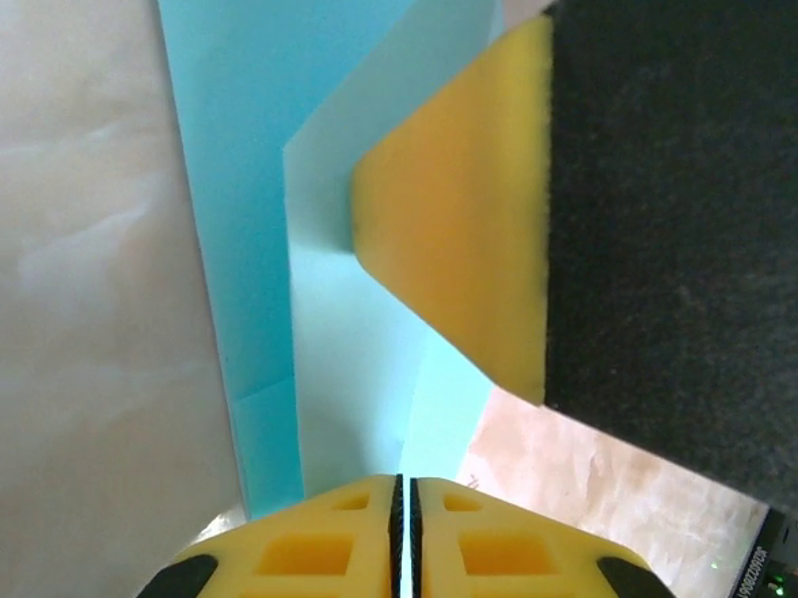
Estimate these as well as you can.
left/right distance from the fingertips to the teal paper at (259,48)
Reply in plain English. I'd say 2.7 cm left.
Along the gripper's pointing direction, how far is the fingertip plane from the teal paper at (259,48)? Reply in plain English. Approximately 3.9 cm.
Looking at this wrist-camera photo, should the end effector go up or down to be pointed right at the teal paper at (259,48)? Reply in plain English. Shift up, then it points at the teal paper at (259,48).
